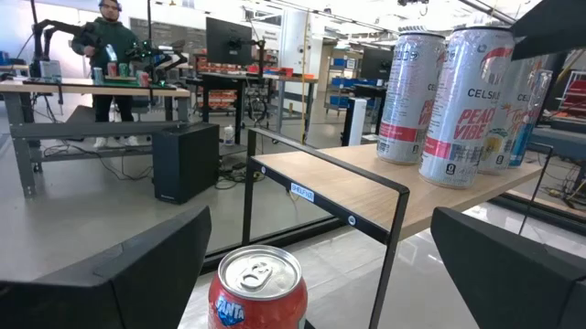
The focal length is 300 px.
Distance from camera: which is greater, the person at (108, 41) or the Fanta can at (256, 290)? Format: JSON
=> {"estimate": "person"}
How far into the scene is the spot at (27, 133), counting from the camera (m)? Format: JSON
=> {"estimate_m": 2.04}
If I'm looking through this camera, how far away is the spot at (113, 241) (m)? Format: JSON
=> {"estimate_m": 1.77}
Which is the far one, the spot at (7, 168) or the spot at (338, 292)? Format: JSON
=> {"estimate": "spot at (7, 168)"}
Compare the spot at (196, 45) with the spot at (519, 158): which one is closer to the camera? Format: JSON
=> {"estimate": "spot at (519, 158)"}
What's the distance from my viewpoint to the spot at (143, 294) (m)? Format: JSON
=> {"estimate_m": 0.07}
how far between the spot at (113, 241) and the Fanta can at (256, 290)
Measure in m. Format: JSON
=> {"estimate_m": 1.96}
